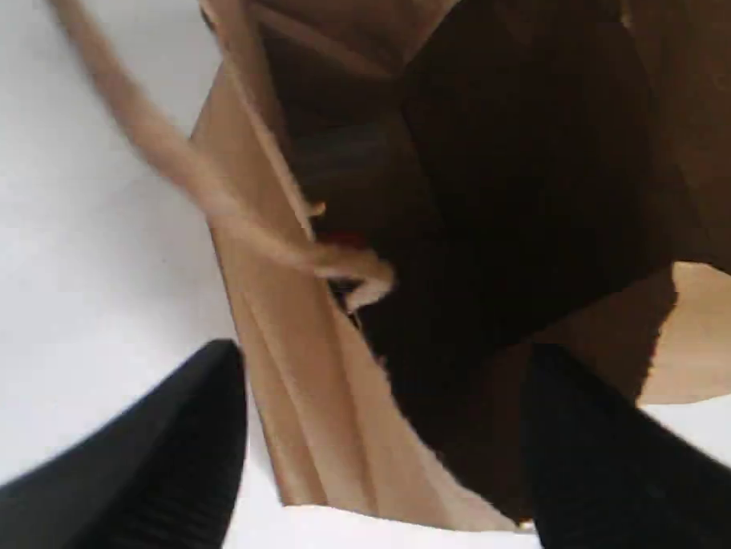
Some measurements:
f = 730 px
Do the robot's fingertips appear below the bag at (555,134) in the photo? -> yes
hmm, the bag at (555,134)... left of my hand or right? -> right
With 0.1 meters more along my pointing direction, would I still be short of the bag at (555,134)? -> yes
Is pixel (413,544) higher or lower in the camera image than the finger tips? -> lower
